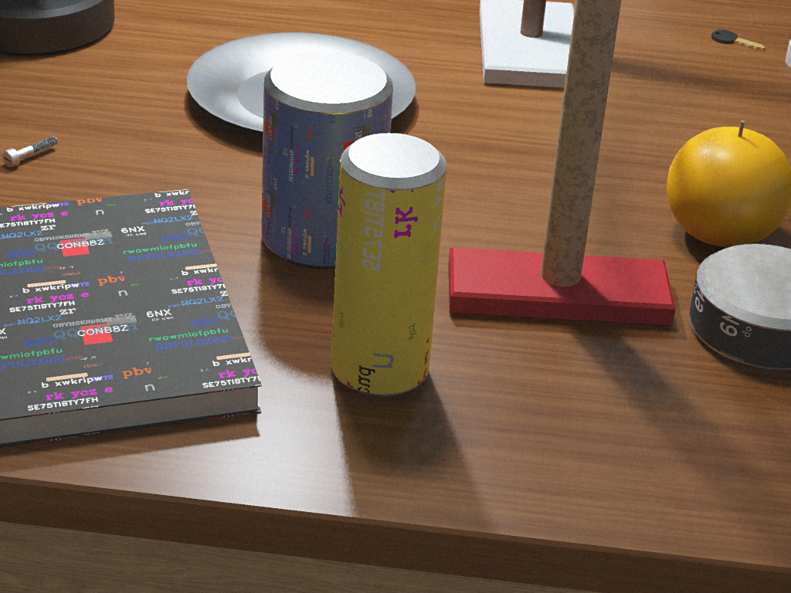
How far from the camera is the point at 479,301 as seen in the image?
3.050ft

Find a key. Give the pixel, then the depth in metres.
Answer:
(733, 38), 1.268 metres

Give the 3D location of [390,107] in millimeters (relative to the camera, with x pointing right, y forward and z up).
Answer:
(-3, 935, 108)

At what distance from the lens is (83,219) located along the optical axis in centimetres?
96.4

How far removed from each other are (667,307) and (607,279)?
0.04m

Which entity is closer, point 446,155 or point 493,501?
point 493,501

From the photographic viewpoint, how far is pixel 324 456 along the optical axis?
824mm

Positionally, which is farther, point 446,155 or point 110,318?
point 446,155

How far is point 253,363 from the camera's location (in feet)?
2.91

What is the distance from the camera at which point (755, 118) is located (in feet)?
3.82

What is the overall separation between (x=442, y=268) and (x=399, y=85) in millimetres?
215

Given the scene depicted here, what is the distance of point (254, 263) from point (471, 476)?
0.22m

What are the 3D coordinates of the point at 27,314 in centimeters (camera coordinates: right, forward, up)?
(-19.8, 88.0, -1.0)

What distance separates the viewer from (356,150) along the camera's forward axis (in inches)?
32.00

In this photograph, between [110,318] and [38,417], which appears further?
[110,318]

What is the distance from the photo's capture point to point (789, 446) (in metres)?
0.85

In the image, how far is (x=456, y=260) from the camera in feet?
3.14

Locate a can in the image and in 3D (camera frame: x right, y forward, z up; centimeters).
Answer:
[387,262], at (-0.4, 81.6, 1.7)

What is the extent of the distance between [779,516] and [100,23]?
0.64 m
